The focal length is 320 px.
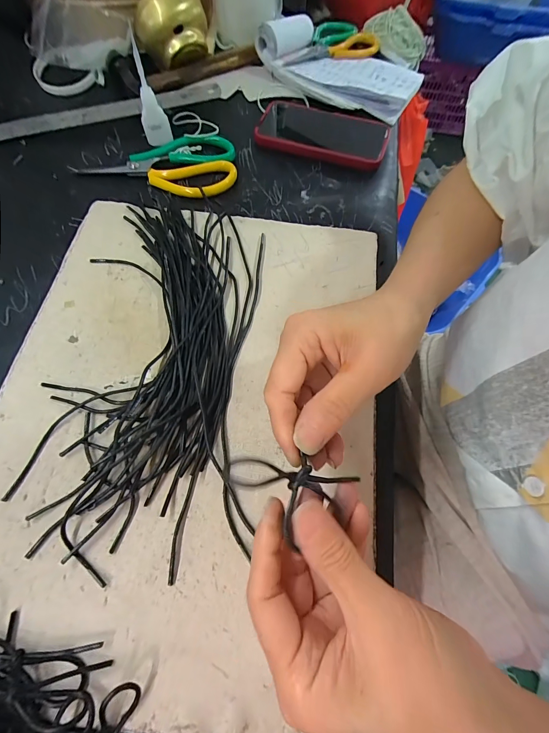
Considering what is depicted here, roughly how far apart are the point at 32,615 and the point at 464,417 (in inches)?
13.02

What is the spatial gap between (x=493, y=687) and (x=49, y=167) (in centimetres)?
58.3

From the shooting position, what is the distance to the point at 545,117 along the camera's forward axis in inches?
8.24

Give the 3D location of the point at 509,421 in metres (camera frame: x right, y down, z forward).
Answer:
(0.165, 0.039, 0.225)

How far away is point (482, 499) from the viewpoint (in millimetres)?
244

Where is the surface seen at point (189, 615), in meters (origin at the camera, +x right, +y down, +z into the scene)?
(-0.053, 0.154, 0.199)

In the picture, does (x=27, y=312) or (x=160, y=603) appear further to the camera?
(x=27, y=312)

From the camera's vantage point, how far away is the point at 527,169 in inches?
8.62

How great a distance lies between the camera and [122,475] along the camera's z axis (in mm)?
225

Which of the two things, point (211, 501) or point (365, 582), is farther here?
point (211, 501)

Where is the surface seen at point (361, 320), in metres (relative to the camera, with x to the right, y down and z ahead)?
(0.047, -0.025, 0.172)

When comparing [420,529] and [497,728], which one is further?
[420,529]

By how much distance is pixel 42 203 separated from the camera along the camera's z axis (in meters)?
0.368

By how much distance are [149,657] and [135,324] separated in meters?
0.233

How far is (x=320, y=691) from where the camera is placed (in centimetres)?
12.2

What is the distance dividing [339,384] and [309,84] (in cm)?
50.6

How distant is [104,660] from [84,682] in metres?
0.013

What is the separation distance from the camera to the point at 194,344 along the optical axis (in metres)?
0.261

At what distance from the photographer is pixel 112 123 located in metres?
0.420

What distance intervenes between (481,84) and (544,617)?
1.294ft

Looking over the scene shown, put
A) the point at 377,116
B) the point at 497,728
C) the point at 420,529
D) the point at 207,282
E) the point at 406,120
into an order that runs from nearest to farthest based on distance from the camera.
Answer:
the point at 497,728
the point at 207,282
the point at 420,529
the point at 377,116
the point at 406,120

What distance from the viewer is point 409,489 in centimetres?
37.4

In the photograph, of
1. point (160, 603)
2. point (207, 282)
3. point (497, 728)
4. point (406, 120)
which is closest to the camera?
point (497, 728)
